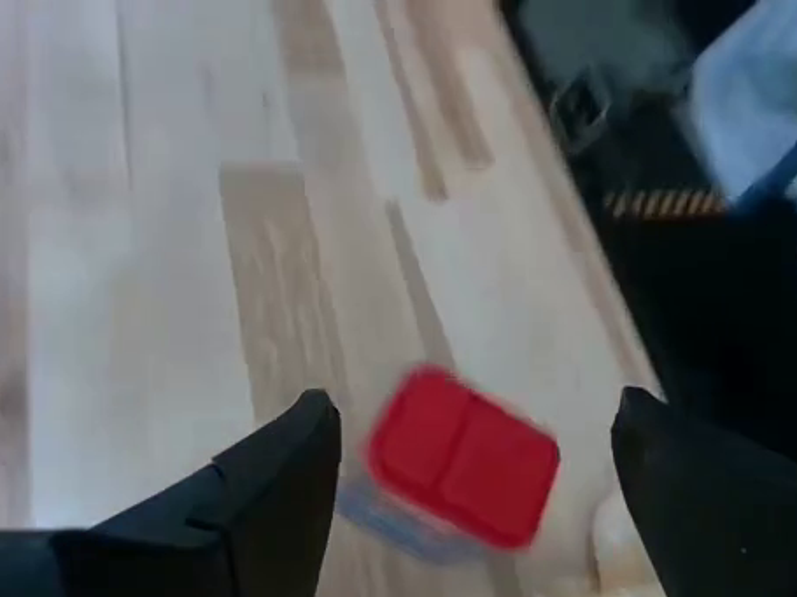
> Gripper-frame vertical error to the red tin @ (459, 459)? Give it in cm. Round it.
The gripper should go 6 centimetres down.
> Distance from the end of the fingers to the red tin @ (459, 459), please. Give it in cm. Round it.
Around 9 centimetres, I'd say.
